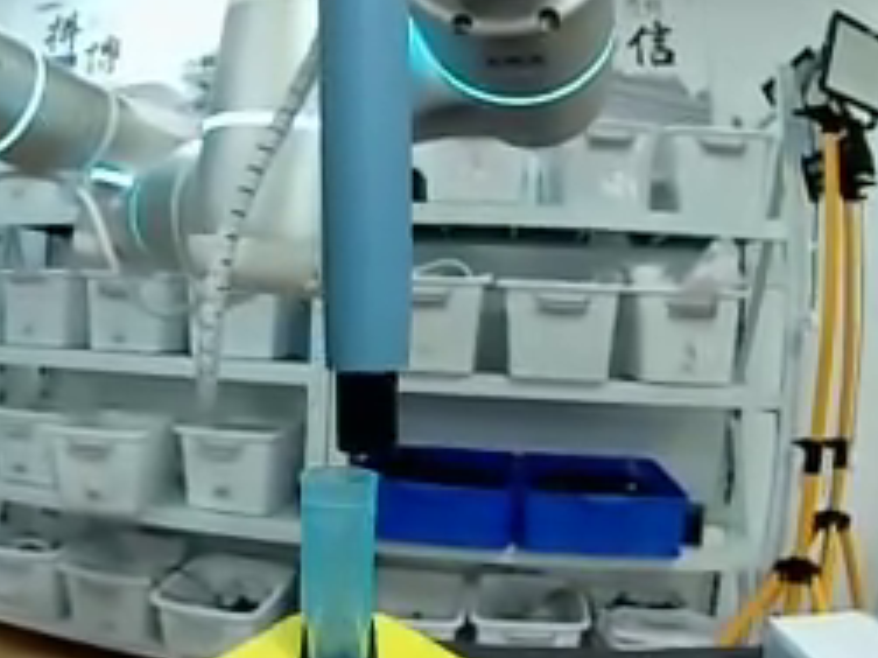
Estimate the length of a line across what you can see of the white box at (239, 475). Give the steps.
True size ≈ 24.2 cm
Opposite edges: (239, 425), (239, 512)
Size in the image = 512 − 425 = 87 px
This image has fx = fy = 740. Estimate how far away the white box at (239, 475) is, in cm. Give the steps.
Distance from the camera = focal length × true size / size in the image = 740 × 24.2 / 87 = 205.8 cm
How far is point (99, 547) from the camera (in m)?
2.180
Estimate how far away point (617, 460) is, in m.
2.141
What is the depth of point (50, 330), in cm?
208.2
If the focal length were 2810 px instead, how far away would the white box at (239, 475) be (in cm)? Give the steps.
Distance from the camera = focal length × true size / size in the image = 2810 × 24.2 / 87 = 781.6 cm
